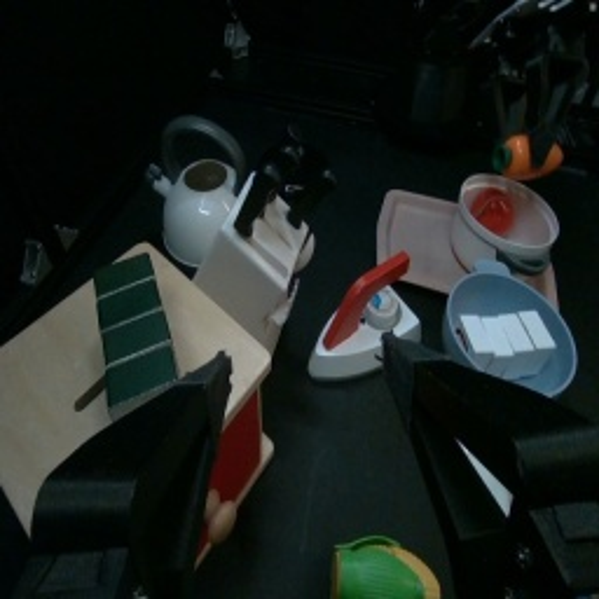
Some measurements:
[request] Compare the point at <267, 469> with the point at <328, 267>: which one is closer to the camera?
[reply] point at <267, 469>
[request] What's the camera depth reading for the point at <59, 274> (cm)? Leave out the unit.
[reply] 46
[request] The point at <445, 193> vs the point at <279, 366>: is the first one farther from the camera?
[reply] Yes.
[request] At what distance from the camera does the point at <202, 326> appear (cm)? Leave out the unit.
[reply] 28
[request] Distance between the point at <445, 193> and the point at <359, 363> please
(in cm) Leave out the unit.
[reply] 33
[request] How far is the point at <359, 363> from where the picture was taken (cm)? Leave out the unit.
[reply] 39
